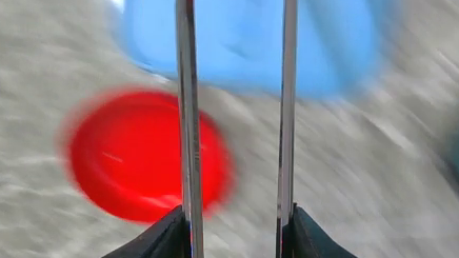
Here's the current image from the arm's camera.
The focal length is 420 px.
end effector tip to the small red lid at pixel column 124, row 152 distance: 7.0 inches
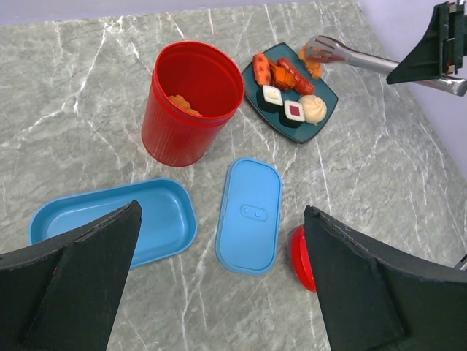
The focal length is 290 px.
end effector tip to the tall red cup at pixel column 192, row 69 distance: 11.3 inches
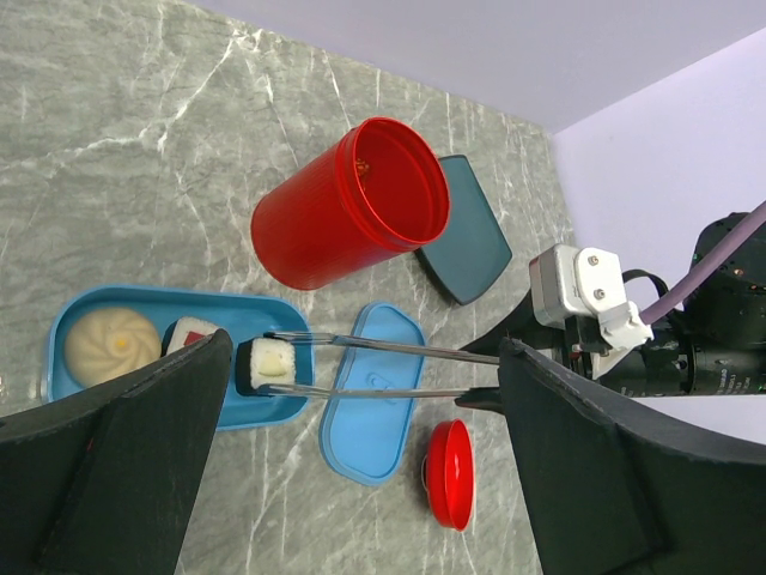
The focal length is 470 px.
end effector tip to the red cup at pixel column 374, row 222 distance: 7.9 inches
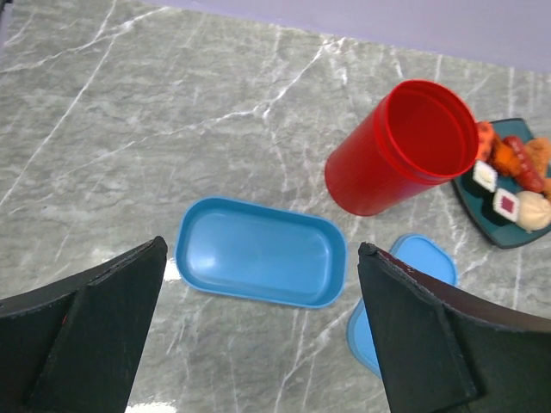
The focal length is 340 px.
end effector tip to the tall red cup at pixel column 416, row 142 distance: 12.4 inches
